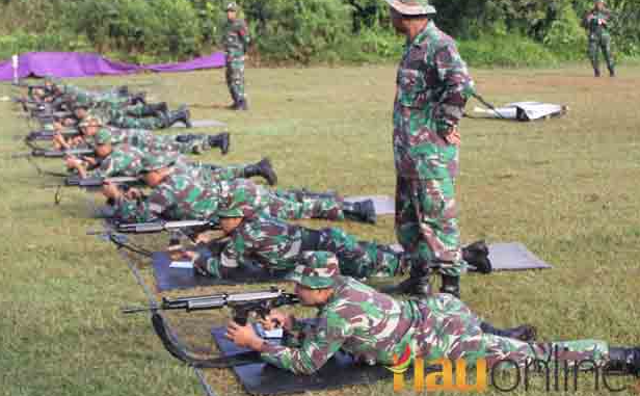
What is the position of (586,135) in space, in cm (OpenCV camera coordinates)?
(425, -99, 1408)

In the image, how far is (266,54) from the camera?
31.1 metres

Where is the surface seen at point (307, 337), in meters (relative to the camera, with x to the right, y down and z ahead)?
(-0.07, 0.77, 4.86)

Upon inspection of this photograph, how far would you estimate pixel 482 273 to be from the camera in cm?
692

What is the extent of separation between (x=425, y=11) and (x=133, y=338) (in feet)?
9.81

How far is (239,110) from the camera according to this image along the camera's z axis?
1847cm

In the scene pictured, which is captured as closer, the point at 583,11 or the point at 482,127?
the point at 482,127

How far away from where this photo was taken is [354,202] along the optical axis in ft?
29.4

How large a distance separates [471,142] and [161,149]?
4.83 metres

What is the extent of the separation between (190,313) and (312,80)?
20.0 meters

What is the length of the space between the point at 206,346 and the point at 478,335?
69.9 inches

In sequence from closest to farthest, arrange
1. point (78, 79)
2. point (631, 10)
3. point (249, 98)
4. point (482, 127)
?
point (482, 127), point (249, 98), point (78, 79), point (631, 10)

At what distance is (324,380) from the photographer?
16.3ft

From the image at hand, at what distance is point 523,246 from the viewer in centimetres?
769

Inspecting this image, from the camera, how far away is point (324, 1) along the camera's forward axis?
105ft

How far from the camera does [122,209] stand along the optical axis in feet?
27.2

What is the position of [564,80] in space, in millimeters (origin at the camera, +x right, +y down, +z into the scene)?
(6640, -3187, 23939)

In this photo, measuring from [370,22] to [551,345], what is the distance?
1178 inches

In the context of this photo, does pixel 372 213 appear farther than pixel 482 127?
No

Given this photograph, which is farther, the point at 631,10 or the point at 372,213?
the point at 631,10

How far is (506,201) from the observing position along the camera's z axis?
956cm

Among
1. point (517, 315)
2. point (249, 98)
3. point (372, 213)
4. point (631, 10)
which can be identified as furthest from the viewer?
point (631, 10)

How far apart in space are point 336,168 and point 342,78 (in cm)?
1501
